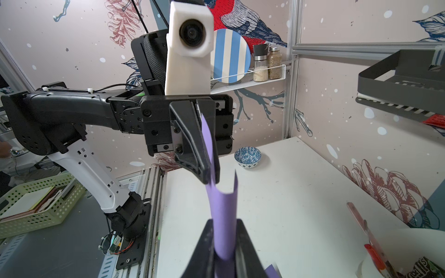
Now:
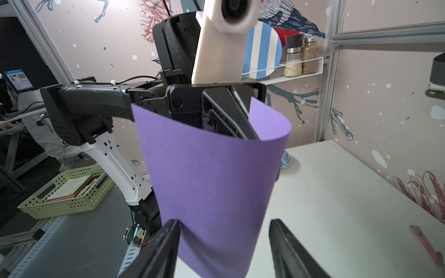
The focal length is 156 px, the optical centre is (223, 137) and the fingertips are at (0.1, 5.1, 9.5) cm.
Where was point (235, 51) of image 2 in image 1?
[199, 70]
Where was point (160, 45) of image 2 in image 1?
[140, 58]
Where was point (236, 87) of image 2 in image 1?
[199, 100]
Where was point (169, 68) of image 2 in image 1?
[150, 78]
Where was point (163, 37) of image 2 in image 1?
[142, 50]
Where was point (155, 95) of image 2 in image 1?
[138, 104]
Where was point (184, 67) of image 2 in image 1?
[161, 78]
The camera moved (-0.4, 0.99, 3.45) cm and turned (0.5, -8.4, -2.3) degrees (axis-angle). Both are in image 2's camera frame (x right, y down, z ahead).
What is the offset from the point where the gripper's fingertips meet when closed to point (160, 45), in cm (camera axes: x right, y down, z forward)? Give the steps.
Match in image 1: (140, 58)
Lens distortion: small, but non-square pixels can throw off triangulation
Estimated depth ≈ 19.8 cm
Right of the camera ≈ -7.9 cm
Down from the camera ≈ -10.8 cm
Offset = (right, down, depth) - fingertips = (-7.9, -10.8, 19.8) - (0.1, 5.1, 9.5) = (-8.0, -15.9, 10.3) cm
Between the fingers? no
